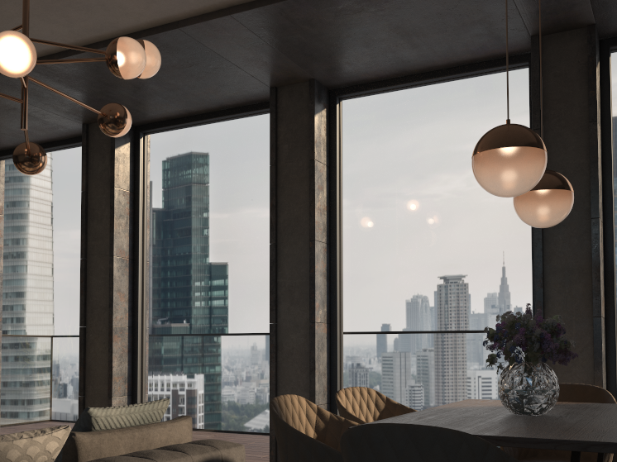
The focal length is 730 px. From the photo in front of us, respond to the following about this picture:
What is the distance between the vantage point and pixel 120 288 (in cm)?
624

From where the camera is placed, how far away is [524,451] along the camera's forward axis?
359 cm

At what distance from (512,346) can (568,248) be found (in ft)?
7.37

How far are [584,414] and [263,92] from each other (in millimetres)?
3878

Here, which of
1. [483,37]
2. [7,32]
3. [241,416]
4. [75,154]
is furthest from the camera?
[75,154]

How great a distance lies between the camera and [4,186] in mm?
7348

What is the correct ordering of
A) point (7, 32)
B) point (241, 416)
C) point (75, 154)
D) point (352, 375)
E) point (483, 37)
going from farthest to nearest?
point (75, 154)
point (241, 416)
point (352, 375)
point (483, 37)
point (7, 32)

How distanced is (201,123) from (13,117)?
1.63 metres

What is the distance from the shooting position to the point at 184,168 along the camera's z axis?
6362mm

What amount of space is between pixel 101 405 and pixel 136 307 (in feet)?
2.94

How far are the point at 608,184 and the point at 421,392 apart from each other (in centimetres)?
185

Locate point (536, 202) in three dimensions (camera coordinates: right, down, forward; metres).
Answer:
(0.92, -0.11, 3.01)

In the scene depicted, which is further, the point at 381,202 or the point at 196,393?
the point at 196,393

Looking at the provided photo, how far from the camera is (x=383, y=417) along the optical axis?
3378 mm

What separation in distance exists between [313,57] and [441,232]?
1504mm

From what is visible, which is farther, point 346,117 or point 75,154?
point 75,154

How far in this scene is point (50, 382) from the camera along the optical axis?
6734mm

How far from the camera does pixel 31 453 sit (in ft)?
7.77

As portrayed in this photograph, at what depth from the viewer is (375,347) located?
535 centimetres

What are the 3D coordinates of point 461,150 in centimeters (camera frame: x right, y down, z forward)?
(107, -56, 529)

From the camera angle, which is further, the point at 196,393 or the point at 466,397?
the point at 196,393

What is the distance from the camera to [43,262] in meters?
6.97

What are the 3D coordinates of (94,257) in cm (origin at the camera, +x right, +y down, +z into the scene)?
(-187, 23, 634)
